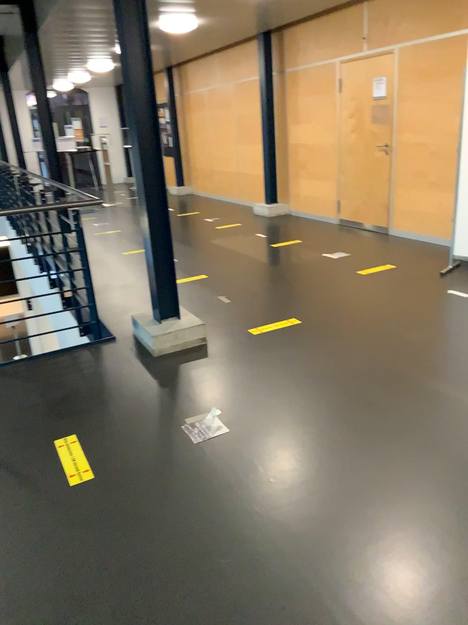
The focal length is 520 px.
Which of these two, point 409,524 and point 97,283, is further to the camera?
point 97,283

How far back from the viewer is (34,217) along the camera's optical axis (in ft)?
10.9

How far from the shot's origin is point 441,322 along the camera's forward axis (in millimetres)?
3619

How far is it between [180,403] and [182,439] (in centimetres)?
36

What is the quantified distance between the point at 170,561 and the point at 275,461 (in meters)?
0.66

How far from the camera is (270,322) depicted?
379cm

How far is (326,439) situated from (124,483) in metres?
0.92

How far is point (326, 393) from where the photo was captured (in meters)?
2.79

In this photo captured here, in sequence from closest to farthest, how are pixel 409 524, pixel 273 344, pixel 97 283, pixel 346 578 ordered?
pixel 346 578
pixel 409 524
pixel 273 344
pixel 97 283

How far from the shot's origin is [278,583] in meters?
1.66

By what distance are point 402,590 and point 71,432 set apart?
5.48ft

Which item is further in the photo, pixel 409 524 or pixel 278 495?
pixel 278 495

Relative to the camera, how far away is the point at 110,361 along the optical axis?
3.38m

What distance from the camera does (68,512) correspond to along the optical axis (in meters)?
2.03

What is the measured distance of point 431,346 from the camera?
10.7 feet

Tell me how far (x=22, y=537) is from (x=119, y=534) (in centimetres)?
37

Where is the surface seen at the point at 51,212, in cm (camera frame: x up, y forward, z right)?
(60, 335, -118)

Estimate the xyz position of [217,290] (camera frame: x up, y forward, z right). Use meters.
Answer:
(0.13, 4.61, -0.14)

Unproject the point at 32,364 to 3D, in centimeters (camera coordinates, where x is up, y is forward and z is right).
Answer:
(-38, 340, -132)

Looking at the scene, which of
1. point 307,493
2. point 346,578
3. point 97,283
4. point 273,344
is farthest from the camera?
point 97,283

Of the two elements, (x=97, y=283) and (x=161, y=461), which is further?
(x=97, y=283)

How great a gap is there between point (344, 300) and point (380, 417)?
1757mm

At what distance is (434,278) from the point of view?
14.9 feet
